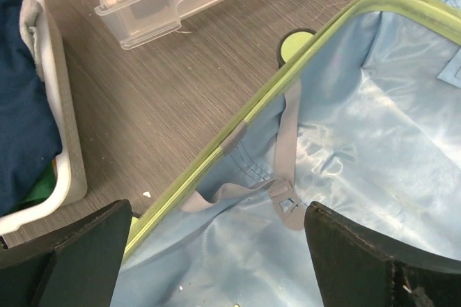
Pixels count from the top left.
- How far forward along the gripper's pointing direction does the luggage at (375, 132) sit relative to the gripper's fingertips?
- 18 cm in the pointing direction.
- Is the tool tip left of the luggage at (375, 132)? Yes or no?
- Yes
